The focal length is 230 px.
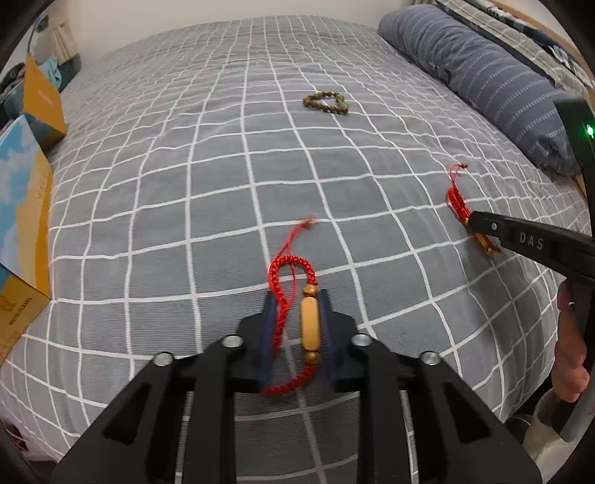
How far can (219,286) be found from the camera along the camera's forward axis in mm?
125

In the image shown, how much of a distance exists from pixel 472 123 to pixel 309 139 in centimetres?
37.2

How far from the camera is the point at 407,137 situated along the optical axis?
0.221 meters

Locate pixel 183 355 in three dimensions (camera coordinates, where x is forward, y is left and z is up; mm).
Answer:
(104, 61, -60)

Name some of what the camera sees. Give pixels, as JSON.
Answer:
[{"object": "blue striped pillow", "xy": [483, 75]}]

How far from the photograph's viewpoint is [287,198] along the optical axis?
0.517 feet

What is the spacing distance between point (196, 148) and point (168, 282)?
125 millimetres

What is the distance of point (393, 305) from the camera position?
0.124 metres

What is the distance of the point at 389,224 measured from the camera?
154 mm

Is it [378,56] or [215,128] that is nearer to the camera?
[215,128]

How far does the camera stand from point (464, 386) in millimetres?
47

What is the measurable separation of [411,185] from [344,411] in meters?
0.178

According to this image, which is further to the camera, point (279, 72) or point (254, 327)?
point (279, 72)

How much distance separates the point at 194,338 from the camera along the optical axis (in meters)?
0.109

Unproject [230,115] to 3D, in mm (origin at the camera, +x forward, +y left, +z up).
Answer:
(215, 71, 140)

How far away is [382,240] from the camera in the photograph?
0.482ft

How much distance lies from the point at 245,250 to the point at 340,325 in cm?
7.4

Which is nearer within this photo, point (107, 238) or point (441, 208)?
point (107, 238)
